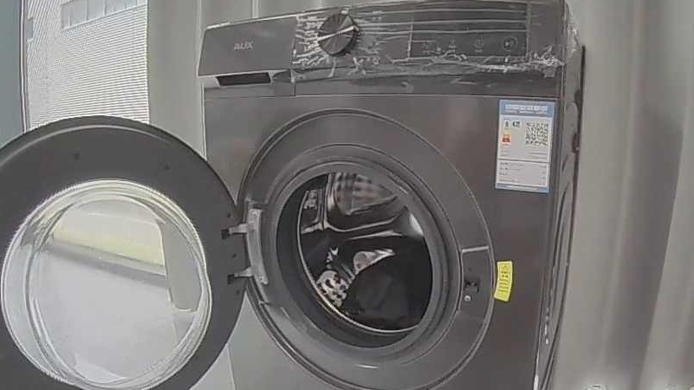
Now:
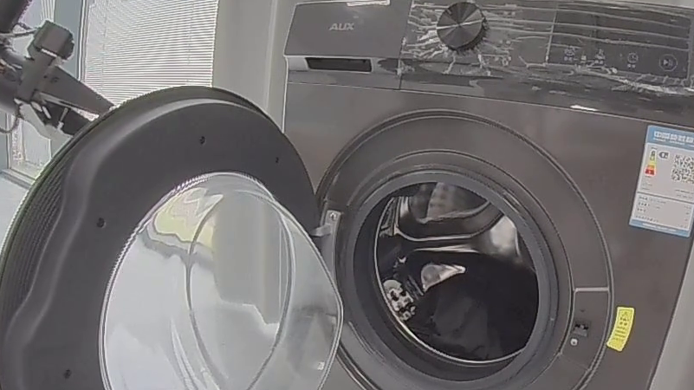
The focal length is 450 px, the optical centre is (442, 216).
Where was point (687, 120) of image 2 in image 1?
[532, 91]
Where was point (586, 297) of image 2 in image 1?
[471, 257]
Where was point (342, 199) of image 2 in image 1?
[261, 198]
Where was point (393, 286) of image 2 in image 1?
[329, 275]
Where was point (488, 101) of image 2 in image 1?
[367, 96]
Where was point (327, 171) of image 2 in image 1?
[244, 175]
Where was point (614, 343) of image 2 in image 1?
[500, 295]
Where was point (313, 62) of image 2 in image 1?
[223, 80]
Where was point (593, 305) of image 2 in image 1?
[478, 263]
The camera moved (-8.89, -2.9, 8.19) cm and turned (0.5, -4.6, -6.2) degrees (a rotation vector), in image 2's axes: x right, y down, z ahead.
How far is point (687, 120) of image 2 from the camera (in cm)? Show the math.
In image 1: (532, 91)
Lens distortion: too large to triangulate
Estimated depth: about 42.3 cm
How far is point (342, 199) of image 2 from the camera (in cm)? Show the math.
In image 1: (261, 198)
Lens distortion: too large to triangulate
Estimated depth: about 64.4 cm
